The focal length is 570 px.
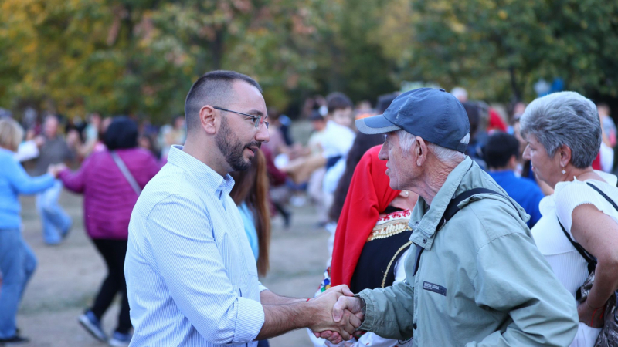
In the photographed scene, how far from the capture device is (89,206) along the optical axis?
6039 millimetres

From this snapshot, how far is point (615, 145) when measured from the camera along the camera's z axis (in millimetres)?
10492

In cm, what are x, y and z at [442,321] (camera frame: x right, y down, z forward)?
(49, 55, 210)

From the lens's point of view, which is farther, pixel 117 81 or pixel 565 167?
pixel 117 81

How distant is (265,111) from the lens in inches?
102

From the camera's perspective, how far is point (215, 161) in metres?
2.47

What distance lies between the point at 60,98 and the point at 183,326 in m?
19.9

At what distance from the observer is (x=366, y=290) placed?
2672 millimetres

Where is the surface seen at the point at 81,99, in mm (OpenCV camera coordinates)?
(-8566, -2778, 21328)

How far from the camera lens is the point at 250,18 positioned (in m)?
17.2

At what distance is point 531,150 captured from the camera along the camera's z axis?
2971 millimetres

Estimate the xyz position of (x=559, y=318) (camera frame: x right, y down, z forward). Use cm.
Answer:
(83, 48, 187)

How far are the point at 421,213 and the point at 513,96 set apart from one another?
32.7 ft

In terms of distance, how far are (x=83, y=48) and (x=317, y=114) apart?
10783 millimetres

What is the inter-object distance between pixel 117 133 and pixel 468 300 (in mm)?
4836

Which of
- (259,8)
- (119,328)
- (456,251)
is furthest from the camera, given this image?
(259,8)

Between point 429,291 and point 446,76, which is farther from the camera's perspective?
point 446,76

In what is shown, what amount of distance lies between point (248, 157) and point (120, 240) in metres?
3.89

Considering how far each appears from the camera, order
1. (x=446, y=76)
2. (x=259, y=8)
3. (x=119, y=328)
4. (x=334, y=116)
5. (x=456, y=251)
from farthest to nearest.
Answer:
(x=259, y=8) > (x=446, y=76) > (x=334, y=116) > (x=119, y=328) > (x=456, y=251)

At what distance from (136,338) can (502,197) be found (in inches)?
62.3

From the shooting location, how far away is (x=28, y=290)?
7.85m

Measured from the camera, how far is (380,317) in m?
2.55

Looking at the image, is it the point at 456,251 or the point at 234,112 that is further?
the point at 234,112
